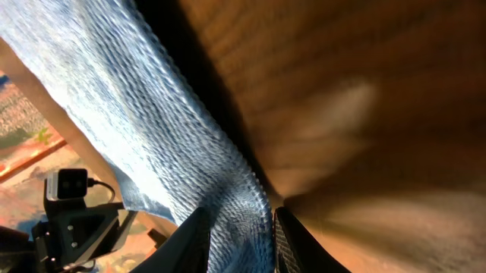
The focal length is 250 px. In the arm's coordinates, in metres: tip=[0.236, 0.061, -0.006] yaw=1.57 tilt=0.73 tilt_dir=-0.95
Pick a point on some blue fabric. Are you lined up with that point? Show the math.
Blue fabric: pixel (85, 42)
Going straight down, the gripper lands at: (244, 220)
Error right in the picture ~ -0.096 m
Error up in the picture ~ 0.041 m
Picture right, in the arm's axes = (cos(yaw), sin(yaw)) = (cos(1.57), sin(1.57)) = (0.001, 1.000)
Picture up, in the arm's axes = (-sin(yaw), cos(yaw)) = (-1.000, 0.001)
Move = error right * picture right + error up * picture up = -0.096 * (0.001, 1.000) + 0.041 * (-1.000, 0.001) = (-0.041, -0.096) m
Target = tip + move = (0.236, 0.061) + (-0.041, -0.096) = (0.195, -0.035) m
Length of the move = sqrt((-0.041)**2 + (-0.096)**2) = 0.104 m
Lined up (within 0.02 m)? 0.104 >= 0.02, so no
